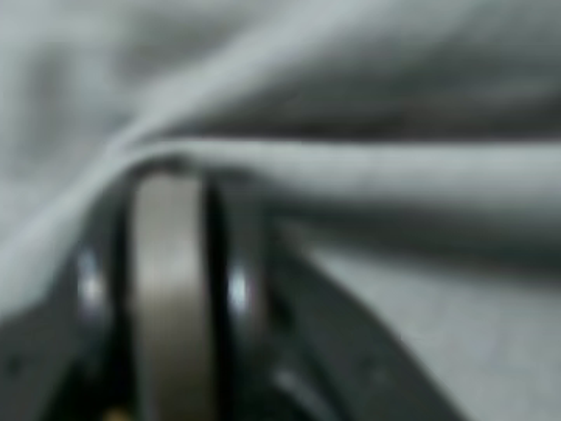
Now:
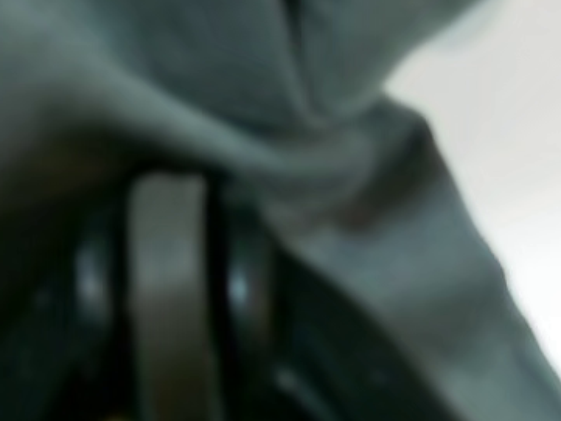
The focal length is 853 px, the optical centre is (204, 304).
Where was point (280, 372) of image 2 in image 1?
on the gripper
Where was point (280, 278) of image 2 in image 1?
on the gripper
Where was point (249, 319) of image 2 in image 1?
on the gripper
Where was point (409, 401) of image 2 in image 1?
on the gripper
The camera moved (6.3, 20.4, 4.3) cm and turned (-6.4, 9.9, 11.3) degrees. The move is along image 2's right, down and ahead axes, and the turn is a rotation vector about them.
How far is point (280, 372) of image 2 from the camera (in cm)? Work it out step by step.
In image 1: it moves with the camera, so can't triangulate
Estimated depth ≈ 8.7 cm
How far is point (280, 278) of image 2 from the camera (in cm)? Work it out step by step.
In image 1: it moves with the camera, so can't triangulate
Estimated depth ≈ 9.2 cm
